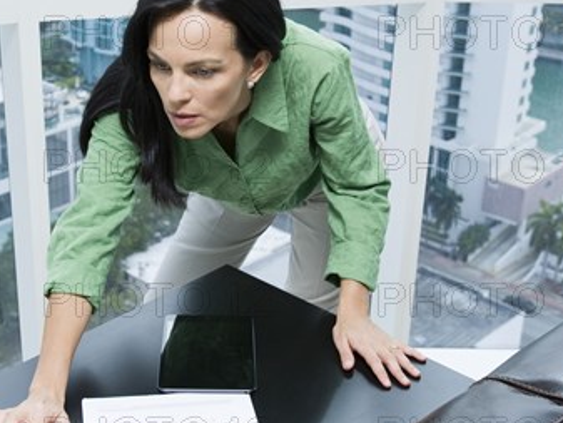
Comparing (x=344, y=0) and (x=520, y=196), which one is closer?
(x=344, y=0)

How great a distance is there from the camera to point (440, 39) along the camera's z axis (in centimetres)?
262

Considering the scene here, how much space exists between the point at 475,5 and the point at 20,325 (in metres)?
1.49

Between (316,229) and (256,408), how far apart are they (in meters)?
0.90

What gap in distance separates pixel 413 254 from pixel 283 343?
1300 millimetres

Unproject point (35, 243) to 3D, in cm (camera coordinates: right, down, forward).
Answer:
(-61, 8, 245)

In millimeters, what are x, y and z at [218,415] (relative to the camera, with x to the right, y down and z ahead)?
(-89, 285, 1403)

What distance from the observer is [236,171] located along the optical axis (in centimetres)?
192

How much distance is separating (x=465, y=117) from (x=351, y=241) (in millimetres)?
1166

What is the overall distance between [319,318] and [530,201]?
1.47 m

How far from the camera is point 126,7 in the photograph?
2.32 meters

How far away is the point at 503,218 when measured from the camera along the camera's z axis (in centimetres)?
298

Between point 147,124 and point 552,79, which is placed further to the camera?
point 552,79

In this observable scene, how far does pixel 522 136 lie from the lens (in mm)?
2930

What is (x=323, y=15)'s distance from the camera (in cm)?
267

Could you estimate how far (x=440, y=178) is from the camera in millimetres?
2926

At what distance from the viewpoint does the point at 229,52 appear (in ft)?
5.49

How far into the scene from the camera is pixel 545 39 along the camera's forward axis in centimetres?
284

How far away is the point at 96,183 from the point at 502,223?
1602 mm

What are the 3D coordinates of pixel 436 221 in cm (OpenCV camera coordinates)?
(45, 3, 296)

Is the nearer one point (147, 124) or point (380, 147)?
point (147, 124)

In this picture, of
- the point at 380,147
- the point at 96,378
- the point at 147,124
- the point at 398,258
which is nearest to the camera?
the point at 96,378

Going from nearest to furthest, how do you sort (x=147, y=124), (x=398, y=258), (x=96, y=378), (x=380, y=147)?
(x=96, y=378) → (x=147, y=124) → (x=380, y=147) → (x=398, y=258)
